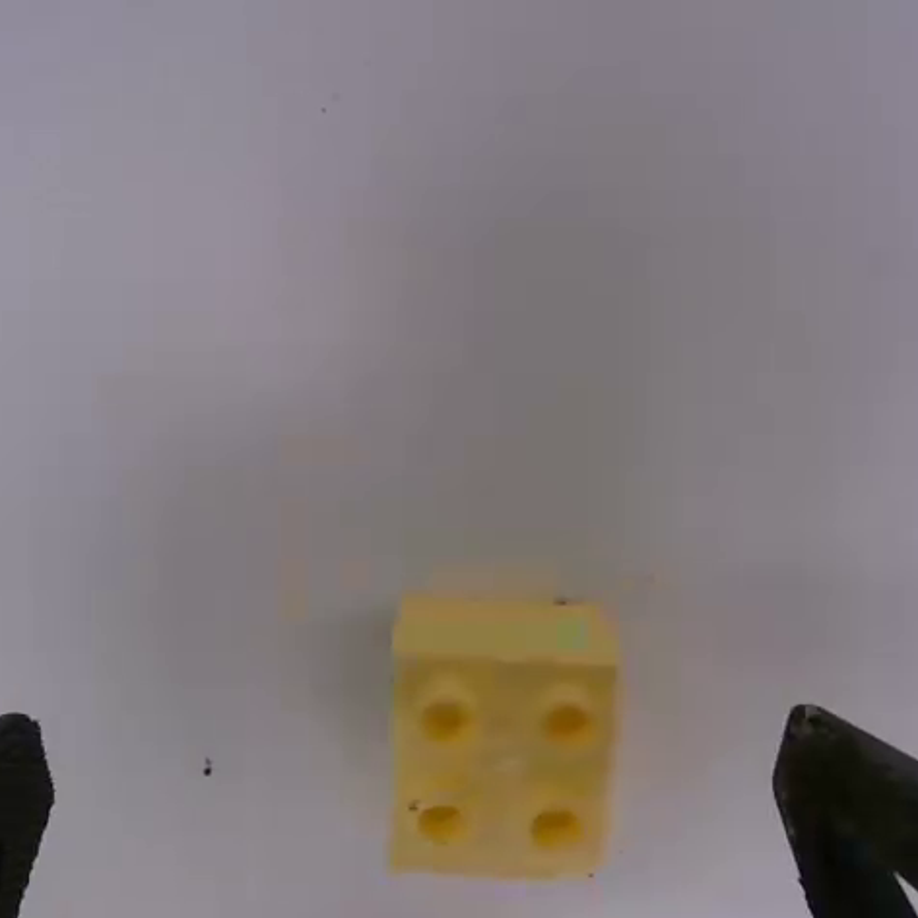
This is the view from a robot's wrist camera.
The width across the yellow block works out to 2.9 centimeters.
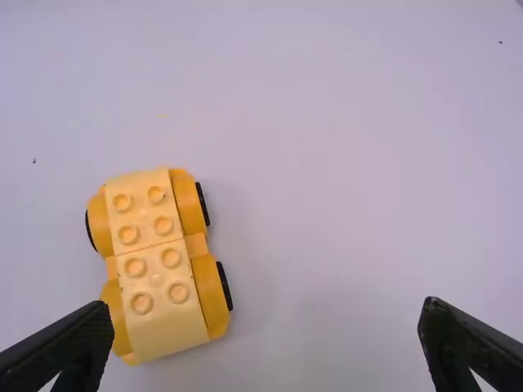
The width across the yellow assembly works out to 5.1 centimeters.
